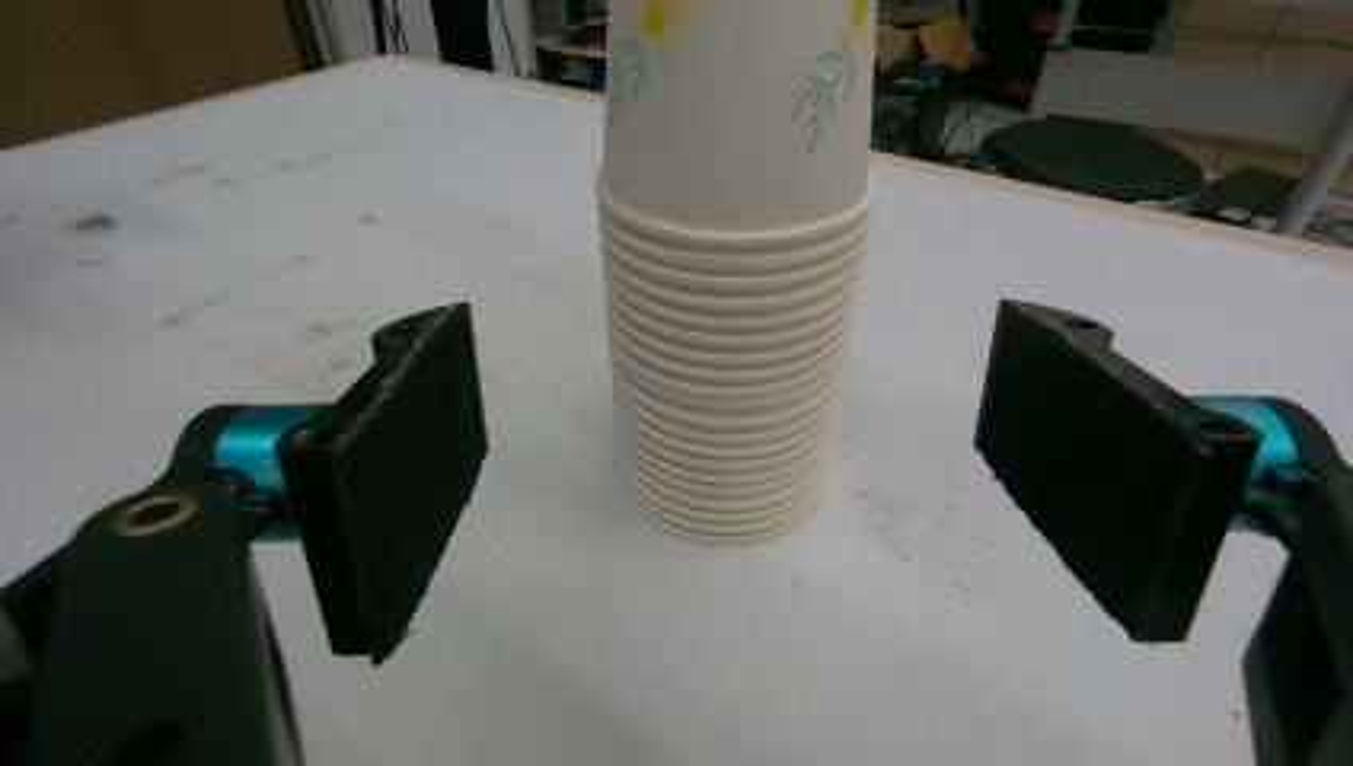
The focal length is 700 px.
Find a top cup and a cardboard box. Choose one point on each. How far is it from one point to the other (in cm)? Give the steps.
Top cup: at (738, 75), depth: about 13.9 cm
Cardboard box: at (923, 36), depth: about 232.8 cm
Gap in the image plane: about 137.8 cm
Depth gap = 232.8 - 13.9 = 218.9 cm
Total distance = sqrt(gap in the image plane^2 + depth gap^2) = sqrt(137.8^2 + 218.9^2) = 258.7 cm
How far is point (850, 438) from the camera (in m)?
0.26
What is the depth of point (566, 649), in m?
0.19
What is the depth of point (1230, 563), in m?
0.21
